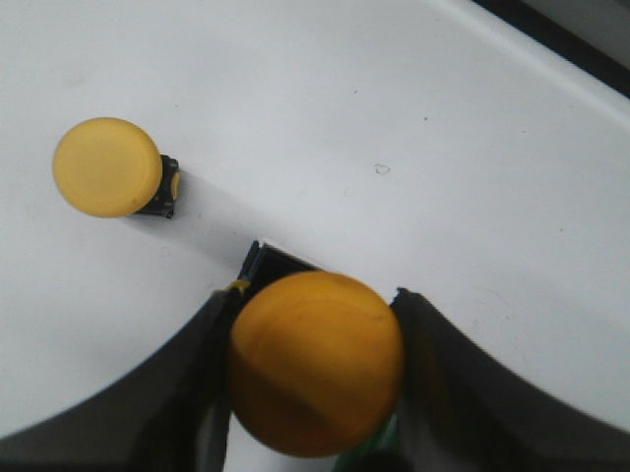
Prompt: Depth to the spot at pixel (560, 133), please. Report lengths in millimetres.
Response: Estimated at 296 mm.

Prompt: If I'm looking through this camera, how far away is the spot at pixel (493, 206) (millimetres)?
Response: It's about 286 mm away.

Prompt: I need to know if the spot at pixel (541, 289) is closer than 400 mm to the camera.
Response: Yes

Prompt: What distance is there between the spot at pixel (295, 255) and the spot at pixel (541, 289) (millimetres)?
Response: 147 mm

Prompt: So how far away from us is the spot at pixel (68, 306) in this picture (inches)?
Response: The spot at pixel (68, 306) sits about 9.6 in away.

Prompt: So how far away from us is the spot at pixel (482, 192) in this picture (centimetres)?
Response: Looks like 28.5 cm.

